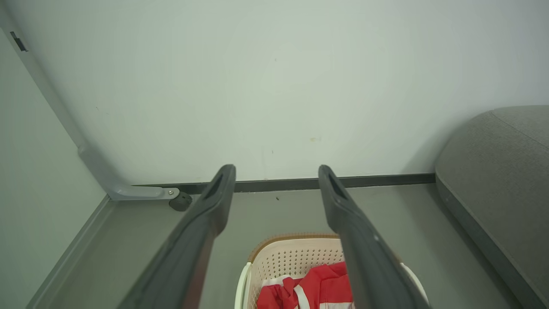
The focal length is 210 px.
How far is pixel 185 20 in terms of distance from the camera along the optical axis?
0.408 m

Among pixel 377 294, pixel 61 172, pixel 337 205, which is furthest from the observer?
pixel 61 172

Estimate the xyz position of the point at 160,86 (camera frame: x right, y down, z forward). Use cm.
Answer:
(-28.1, -18.5, 48.6)

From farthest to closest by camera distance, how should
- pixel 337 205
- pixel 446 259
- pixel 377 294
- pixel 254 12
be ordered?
pixel 446 259 → pixel 254 12 → pixel 337 205 → pixel 377 294

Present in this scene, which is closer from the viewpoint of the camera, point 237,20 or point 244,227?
point 237,20

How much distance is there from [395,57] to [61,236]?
89.6cm

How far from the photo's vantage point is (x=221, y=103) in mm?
523

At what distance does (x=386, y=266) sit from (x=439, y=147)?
2.514ft

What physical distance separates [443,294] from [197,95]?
30.22 inches

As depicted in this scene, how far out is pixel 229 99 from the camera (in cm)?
51.9

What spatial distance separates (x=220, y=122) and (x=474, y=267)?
2.544ft

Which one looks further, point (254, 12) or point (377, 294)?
point (254, 12)

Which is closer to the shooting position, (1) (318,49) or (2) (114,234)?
(1) (318,49)

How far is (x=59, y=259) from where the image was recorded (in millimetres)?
456

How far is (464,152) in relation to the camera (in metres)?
0.541

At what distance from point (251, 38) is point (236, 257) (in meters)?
0.532

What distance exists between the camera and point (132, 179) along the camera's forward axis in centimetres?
66.7

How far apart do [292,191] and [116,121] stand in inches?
21.99

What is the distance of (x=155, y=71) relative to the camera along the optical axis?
0.464 metres

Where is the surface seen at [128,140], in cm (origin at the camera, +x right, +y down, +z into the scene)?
(-42.4, -6.4, 57.4)

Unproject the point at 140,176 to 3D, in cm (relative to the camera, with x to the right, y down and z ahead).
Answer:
(-44.8, 4.1, 66.0)

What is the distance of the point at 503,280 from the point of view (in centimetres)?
49.2

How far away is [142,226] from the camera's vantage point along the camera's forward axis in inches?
24.36
